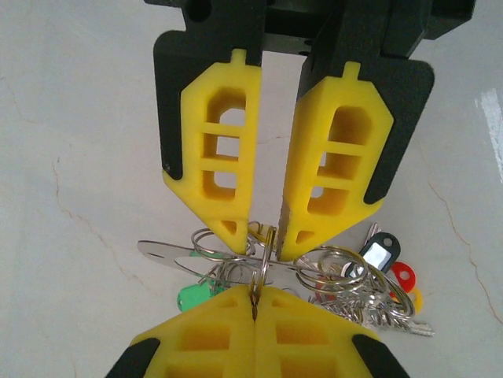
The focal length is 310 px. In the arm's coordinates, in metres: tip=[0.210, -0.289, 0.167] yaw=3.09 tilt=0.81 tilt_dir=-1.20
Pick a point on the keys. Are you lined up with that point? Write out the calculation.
Keys: pixel (369, 303)
Spot straight below the gripper: (337, 285)
Error right in the image ~ 0.023 m
Error up in the image ~ -0.010 m
Image right, in the arm's axes = (cos(yaw), sin(yaw)) = (cos(3.09), sin(3.09)) = (-0.999, 0.052)
Image up, in the arm's axes = (-sin(yaw), cos(yaw)) = (-0.052, -0.999)
Move = error right * image right + error up * image up = 0.023 * (-0.999, 0.052) + (-0.010) * (-0.052, -0.999) = (-0.022, 0.011) m
New position = tip + move = (0.210, -0.289) + (-0.022, 0.011) = (0.188, -0.278) m
Distance to move = sqrt((-0.022)**2 + 0.011**2) = 0.025 m
Lined up (within 0.02 m)? 0.025 >= 0.02, so no
